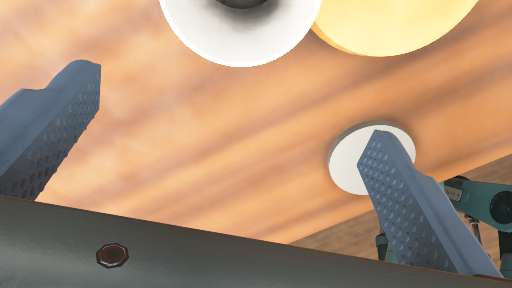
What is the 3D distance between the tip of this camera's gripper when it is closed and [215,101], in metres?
0.13

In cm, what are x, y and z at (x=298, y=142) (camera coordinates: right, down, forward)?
(3.4, -0.1, 30.0)

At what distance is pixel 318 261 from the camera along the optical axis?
67mm

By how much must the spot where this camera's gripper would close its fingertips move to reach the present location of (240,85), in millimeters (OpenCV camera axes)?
(-5, -33, 119)

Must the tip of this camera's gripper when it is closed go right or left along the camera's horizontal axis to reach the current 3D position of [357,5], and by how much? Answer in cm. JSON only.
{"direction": "right", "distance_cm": 6.5}

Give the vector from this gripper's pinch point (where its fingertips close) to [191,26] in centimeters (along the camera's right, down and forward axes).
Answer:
(-2.4, -4.5, 2.2)

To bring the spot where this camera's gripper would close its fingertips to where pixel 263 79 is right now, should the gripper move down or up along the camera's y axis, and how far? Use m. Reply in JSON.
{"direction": "up", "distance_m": 0.037}

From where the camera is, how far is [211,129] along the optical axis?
0.955 feet

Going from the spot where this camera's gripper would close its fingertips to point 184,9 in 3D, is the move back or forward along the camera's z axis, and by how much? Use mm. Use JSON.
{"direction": "forward", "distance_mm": 25}

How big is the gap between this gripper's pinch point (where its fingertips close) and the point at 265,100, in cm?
12.9

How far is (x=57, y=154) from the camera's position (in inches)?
4.41

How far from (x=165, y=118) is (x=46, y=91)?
174 millimetres

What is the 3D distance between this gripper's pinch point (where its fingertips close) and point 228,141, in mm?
146

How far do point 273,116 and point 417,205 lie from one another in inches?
7.00

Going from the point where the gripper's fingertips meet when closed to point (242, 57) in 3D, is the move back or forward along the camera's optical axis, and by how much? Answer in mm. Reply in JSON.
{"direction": "forward", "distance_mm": 21}

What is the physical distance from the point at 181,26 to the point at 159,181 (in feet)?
0.60

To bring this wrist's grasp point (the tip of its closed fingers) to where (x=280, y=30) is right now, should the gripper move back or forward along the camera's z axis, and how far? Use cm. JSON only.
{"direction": "forward", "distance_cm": 3.1}

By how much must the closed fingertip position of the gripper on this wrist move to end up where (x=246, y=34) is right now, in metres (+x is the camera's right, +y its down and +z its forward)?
(0.001, -0.048, 0.044)

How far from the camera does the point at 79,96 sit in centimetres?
12.0

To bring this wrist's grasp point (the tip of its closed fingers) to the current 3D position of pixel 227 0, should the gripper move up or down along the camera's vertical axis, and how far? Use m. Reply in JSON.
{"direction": "up", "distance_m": 0.079}
